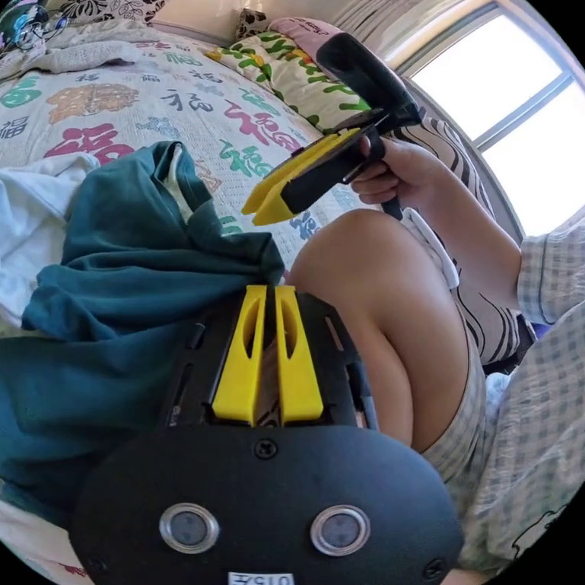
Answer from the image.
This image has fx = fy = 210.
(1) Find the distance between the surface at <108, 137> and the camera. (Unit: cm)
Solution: 19.8 centimetres.
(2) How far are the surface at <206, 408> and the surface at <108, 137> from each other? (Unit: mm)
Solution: 412 millimetres.
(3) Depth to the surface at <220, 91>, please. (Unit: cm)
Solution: 46.9 centimetres.
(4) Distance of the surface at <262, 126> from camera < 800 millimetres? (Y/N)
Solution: Y.
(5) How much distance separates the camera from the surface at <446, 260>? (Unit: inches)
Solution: 14.9 inches.
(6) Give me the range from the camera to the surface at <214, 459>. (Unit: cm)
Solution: 4.3 centimetres.
